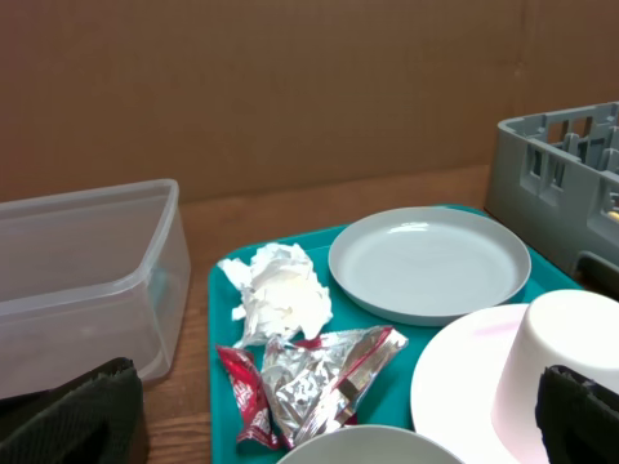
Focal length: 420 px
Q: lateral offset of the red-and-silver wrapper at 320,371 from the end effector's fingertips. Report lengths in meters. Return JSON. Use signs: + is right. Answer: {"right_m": -0.013}
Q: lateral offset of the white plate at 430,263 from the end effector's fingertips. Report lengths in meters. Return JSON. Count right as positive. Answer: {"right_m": 0.089}
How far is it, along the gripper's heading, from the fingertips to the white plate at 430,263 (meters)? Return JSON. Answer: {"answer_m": 0.293}
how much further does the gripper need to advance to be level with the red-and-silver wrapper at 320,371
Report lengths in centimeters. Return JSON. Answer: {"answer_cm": 13.7}
